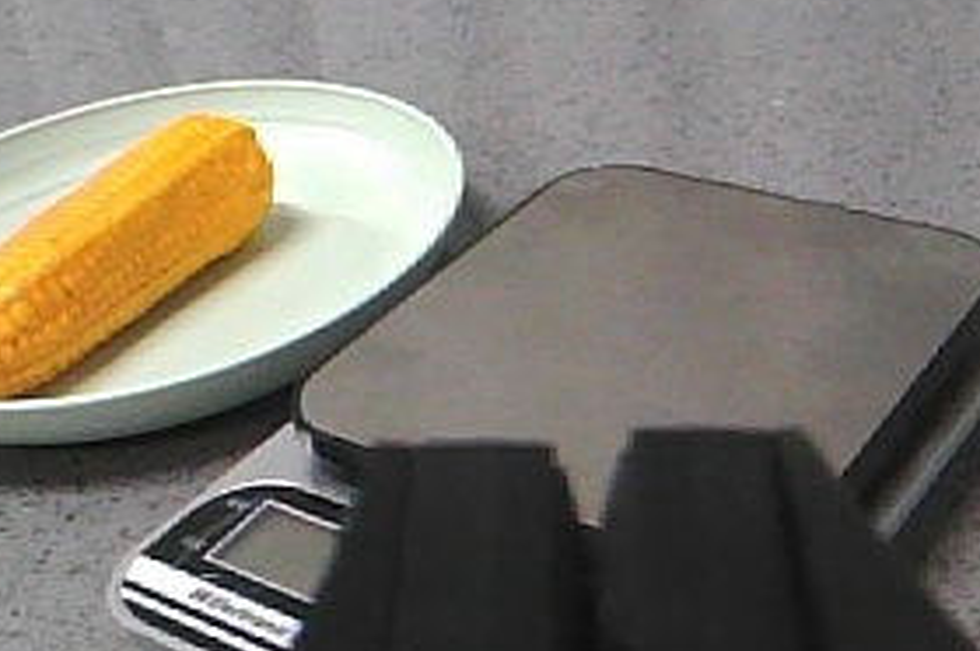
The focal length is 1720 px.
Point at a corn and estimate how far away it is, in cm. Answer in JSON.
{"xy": [183, 194], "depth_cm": 52.7}
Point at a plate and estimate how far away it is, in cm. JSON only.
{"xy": [369, 176], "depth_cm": 57.6}
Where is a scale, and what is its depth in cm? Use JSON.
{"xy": [642, 299], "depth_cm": 44.3}
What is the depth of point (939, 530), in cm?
40.3
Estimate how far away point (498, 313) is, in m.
0.447
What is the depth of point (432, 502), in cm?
10.0
